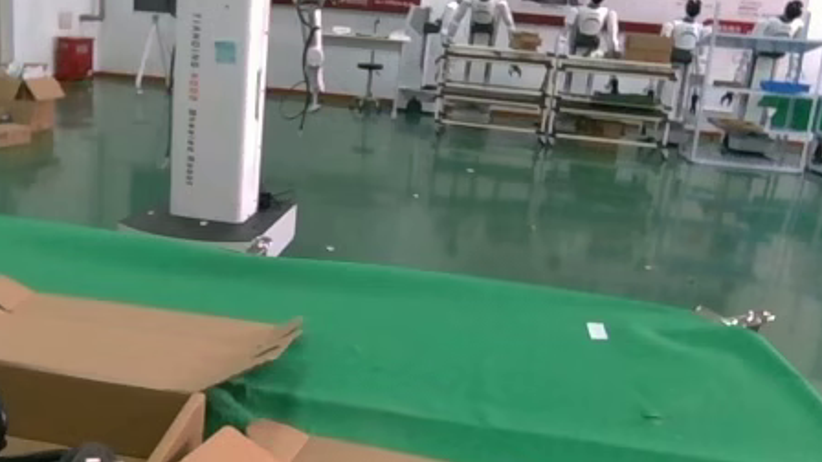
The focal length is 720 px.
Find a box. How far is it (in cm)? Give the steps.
Location: (644, 48)
Edge pixels: (626, 45), (669, 51)
Size in the image = √((669 - 626)² + (51 - 45)²) = 43 px
Physical size ≈ 32.8 cm
Distance from the camera = focal length × physical size / size in the image = 720 × 32.8 / 43 = 549.2 cm
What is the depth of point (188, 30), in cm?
249.0
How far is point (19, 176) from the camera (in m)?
4.109
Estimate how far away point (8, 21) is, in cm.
628.9
